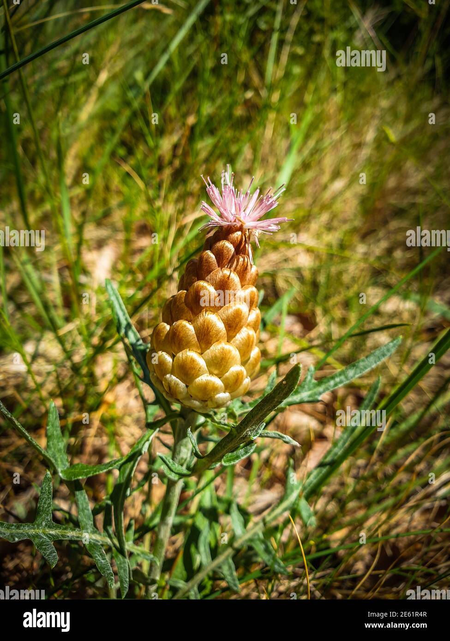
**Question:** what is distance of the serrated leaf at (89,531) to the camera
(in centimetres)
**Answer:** 14.1

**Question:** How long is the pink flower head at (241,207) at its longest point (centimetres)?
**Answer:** 2.0

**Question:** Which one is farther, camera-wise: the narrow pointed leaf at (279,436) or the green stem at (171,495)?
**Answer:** green stem

